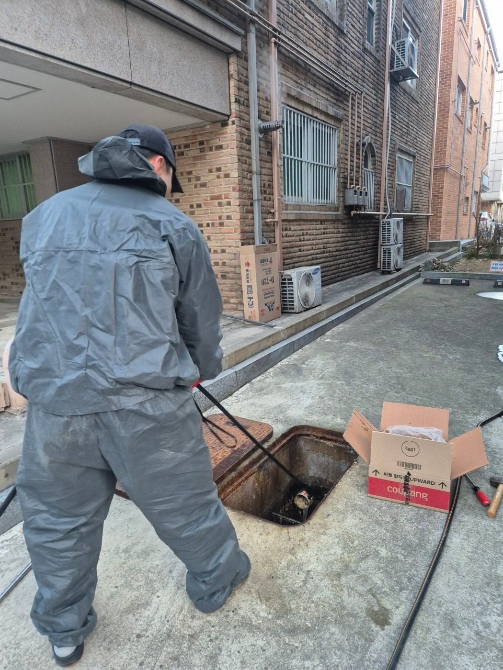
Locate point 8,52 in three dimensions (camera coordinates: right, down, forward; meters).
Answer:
(-1.76, -2.05, 3.08)

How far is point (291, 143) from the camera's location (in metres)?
6.79

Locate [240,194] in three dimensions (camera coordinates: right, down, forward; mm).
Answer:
(-139, -1820, 5492)

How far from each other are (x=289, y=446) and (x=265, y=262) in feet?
9.74

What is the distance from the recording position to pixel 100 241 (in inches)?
53.4

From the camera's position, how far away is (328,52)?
7.36m

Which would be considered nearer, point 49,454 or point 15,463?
point 49,454

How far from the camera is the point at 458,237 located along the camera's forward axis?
17.8 m

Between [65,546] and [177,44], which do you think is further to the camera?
[177,44]

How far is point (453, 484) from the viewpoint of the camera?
247 cm

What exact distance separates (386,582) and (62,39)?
426cm

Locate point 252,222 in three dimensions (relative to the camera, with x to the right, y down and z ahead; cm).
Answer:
(2, -152, 577)

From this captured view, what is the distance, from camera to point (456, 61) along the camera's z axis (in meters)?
14.4

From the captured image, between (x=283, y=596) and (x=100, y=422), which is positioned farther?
(x=283, y=596)

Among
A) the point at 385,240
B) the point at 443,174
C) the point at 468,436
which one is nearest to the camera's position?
the point at 468,436

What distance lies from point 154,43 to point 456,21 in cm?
1436

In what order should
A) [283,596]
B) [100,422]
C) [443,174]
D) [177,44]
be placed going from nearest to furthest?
[100,422] < [283,596] < [177,44] < [443,174]

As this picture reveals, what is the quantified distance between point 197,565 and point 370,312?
620 centimetres

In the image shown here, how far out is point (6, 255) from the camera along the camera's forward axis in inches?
291

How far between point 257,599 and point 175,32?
16.4 feet

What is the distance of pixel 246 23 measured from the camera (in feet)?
17.3

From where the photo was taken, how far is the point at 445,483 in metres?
2.20

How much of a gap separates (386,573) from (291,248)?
5.52 m
